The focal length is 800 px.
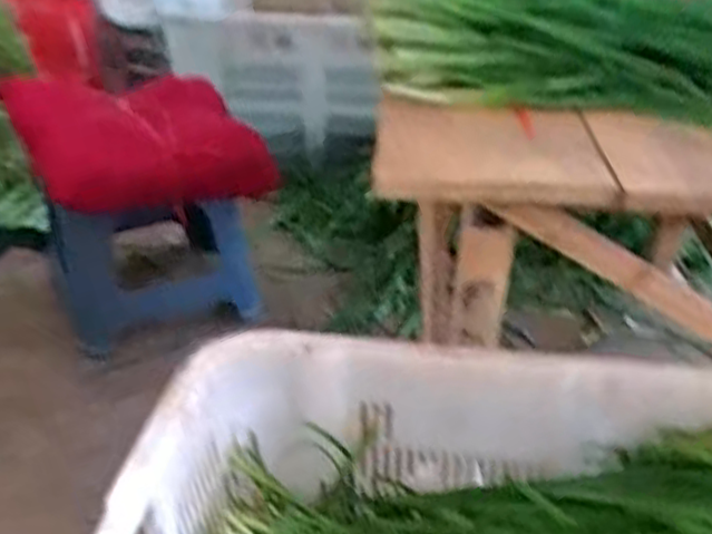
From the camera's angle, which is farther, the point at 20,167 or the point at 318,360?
the point at 20,167

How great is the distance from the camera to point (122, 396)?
1296mm

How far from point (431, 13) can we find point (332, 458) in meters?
0.44

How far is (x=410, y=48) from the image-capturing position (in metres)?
0.81

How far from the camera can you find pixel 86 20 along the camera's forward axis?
79.82 inches

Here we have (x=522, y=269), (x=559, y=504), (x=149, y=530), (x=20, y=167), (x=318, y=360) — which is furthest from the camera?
(x=20, y=167)

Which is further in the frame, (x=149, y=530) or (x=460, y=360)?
(x=460, y=360)

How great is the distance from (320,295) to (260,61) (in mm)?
523

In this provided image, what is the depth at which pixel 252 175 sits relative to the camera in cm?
144.2

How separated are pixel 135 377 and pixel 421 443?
73.2 cm

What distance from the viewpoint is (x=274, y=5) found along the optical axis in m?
2.21

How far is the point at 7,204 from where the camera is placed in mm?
1763

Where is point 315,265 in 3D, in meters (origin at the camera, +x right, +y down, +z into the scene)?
(-0.081, -0.001, 1.642)

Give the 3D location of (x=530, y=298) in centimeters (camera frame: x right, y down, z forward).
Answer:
(33.5, 6.0, 152.3)

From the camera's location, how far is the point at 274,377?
70.1 centimetres

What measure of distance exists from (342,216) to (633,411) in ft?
3.62

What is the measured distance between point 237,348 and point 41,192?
1172mm

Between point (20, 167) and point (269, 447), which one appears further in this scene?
point (20, 167)

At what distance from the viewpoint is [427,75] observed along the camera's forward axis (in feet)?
2.61

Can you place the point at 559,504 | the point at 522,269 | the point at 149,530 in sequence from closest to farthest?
1. the point at 149,530
2. the point at 559,504
3. the point at 522,269

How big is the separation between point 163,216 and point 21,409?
0.45 meters

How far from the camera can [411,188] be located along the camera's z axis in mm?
654

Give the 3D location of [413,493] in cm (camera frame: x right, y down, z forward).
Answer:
(5.5, 21.5, 74.3)
